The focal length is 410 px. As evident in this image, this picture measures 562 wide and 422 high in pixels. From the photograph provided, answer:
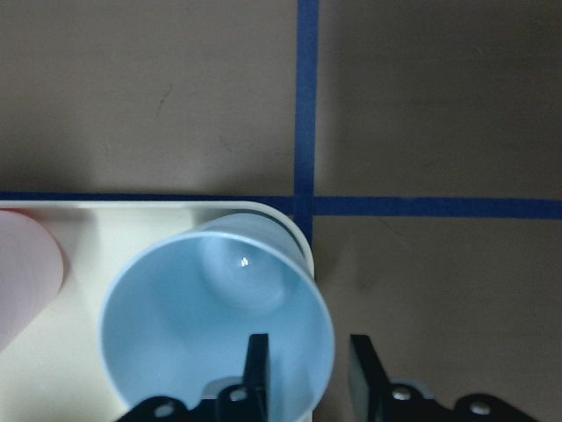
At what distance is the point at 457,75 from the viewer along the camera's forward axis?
0.626ft

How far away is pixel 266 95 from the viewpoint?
196mm

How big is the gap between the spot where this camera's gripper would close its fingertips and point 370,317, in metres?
0.066

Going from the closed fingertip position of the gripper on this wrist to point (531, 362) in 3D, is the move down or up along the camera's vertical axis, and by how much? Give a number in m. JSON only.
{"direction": "down", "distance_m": 0.023}

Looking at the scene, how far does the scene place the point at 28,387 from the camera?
9.11 inches

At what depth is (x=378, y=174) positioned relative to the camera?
201mm

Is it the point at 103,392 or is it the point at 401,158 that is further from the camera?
the point at 103,392

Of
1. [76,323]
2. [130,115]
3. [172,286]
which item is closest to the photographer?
[172,286]

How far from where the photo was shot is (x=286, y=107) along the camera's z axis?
0.645 feet

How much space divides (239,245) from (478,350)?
0.457 ft

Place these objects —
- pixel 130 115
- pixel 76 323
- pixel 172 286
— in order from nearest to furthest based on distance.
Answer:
pixel 172 286 < pixel 130 115 < pixel 76 323

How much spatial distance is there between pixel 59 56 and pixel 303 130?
12.3cm

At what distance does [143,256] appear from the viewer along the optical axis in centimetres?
12.9

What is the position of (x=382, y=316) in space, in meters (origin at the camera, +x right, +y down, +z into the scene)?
(0.053, 0.055, 0.216)

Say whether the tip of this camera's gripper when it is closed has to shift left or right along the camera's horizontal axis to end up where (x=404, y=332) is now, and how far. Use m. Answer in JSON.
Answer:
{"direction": "right", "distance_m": 0.052}

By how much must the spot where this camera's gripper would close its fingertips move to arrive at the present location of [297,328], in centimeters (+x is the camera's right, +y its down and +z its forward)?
(-0.6, -0.7, 1.8)

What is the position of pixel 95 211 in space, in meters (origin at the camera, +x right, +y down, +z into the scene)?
(-0.096, -0.001, 0.209)

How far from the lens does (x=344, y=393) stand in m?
0.226

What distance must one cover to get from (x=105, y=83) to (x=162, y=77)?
2.8cm

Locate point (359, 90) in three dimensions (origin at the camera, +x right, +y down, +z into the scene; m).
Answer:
(0.036, -0.058, 0.194)

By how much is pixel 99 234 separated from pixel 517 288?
0.716 ft

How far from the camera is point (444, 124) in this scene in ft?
0.641

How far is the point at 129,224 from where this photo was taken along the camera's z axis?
210mm

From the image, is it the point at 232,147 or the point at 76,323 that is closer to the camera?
the point at 232,147

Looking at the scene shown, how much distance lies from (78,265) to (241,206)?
0.094m

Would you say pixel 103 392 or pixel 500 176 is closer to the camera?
pixel 500 176
